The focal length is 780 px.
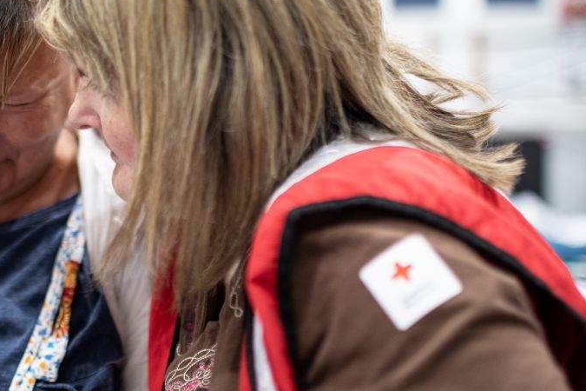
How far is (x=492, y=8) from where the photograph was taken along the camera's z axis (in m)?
8.96

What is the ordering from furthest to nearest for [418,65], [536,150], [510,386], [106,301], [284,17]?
[536,150] > [106,301] > [418,65] > [284,17] > [510,386]

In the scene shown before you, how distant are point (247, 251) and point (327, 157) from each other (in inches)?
6.5

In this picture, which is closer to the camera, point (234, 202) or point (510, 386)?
point (510, 386)

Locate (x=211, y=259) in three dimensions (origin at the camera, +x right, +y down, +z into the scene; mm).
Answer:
(-104, 81, 987)

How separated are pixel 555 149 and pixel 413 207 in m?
8.22

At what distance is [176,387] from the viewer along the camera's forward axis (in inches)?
41.6

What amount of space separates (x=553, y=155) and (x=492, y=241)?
8170 mm

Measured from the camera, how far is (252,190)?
3.06 feet

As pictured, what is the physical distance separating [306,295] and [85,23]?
0.46 m

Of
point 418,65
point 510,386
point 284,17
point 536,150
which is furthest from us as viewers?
point 536,150

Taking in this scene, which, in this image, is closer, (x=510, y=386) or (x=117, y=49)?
(x=510, y=386)

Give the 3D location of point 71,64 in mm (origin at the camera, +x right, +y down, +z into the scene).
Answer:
(-336, -199, 1150)

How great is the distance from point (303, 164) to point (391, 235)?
182 millimetres

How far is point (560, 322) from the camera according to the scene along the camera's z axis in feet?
2.82

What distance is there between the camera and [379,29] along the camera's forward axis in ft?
3.38

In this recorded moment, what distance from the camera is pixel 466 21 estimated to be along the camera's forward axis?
9.01m

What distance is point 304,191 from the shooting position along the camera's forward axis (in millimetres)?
817

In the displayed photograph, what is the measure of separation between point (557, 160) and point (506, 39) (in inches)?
57.7

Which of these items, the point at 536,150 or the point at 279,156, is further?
the point at 536,150

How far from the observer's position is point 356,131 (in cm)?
98

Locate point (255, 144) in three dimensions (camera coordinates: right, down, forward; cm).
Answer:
(-4, -6, 91)

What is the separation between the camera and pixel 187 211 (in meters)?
0.94
